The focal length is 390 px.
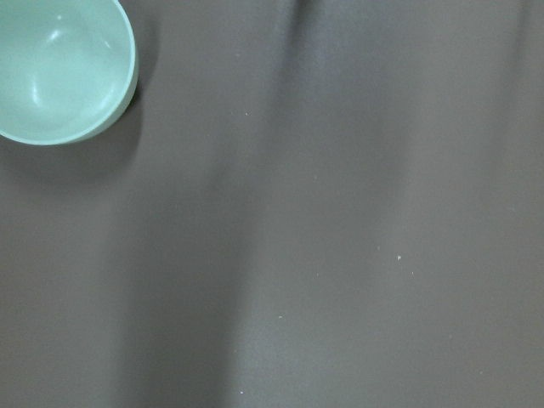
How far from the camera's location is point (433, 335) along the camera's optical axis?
0.344 m

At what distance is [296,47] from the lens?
1.150 feet

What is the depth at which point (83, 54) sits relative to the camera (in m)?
0.342

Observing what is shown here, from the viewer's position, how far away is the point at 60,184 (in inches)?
13.53

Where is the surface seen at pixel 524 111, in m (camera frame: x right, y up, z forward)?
(0.225, 0.081, 0.351)

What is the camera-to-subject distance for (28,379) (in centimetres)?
33.7

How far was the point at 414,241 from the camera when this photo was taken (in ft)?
1.136

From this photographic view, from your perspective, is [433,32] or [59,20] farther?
[433,32]

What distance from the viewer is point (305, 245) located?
1.131 feet

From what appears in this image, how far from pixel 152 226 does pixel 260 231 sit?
0.094 meters

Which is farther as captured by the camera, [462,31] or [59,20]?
[462,31]

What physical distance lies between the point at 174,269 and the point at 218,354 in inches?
3.29

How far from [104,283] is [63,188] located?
91 millimetres

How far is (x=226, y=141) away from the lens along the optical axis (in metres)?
0.347

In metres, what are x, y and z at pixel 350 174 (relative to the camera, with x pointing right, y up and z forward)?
(0.069, 0.025, 0.347)

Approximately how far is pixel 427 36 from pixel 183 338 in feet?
1.128

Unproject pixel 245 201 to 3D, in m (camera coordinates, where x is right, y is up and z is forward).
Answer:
(-0.024, 0.002, 0.346)

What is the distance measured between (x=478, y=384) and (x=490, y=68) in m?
0.280

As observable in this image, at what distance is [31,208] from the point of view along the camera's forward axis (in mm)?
343

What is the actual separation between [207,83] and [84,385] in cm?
28.4
